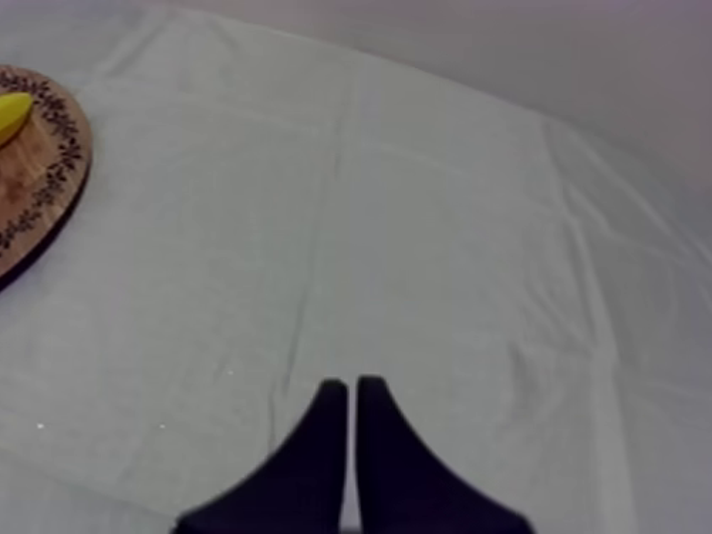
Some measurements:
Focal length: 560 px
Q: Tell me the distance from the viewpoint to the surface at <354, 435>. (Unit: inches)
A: 3.5
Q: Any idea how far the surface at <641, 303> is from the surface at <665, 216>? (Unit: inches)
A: 6.9
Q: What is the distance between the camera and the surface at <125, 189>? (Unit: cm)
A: 37.1
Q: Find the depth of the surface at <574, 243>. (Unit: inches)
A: 17.9
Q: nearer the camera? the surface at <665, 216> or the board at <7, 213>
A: board at <7, 213>
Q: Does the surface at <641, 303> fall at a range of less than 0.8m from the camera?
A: Yes
